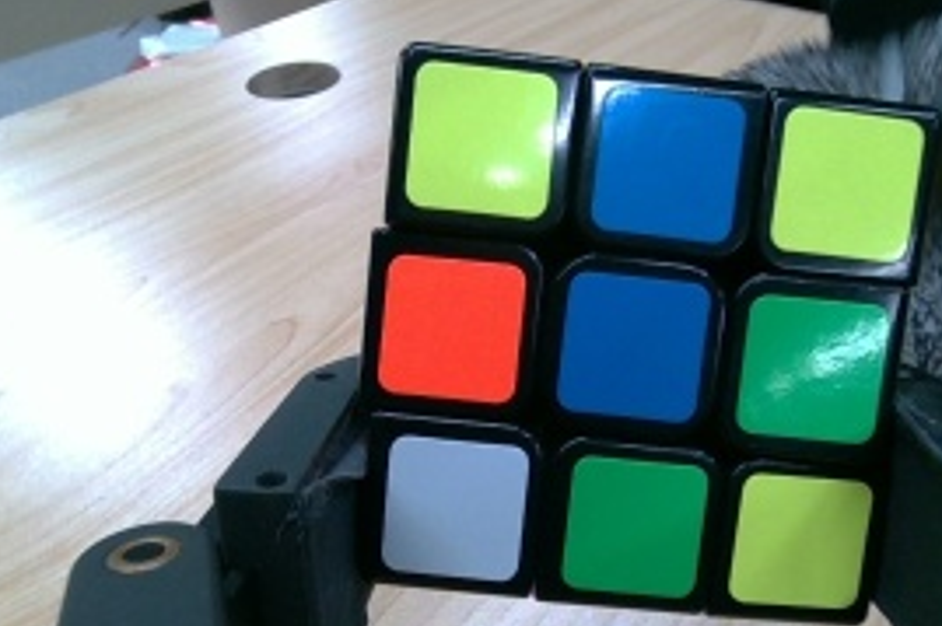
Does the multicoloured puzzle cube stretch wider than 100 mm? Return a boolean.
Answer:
False
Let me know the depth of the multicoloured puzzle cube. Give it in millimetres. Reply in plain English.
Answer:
The depth of the multicoloured puzzle cube is 84 mm.
